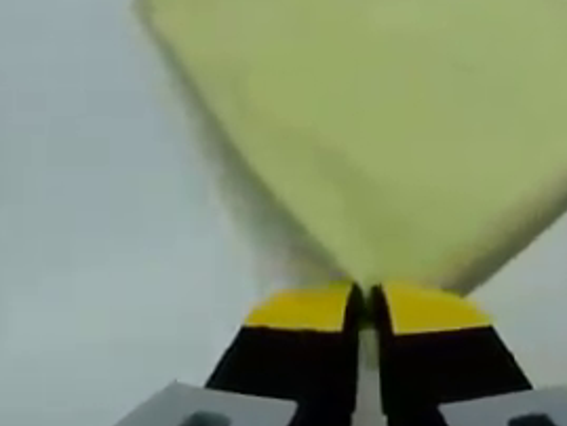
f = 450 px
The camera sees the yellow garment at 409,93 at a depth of 19.5 centimeters.
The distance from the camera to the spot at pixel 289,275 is 15.6 centimeters.
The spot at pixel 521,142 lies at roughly 18.7 centimeters from the camera.
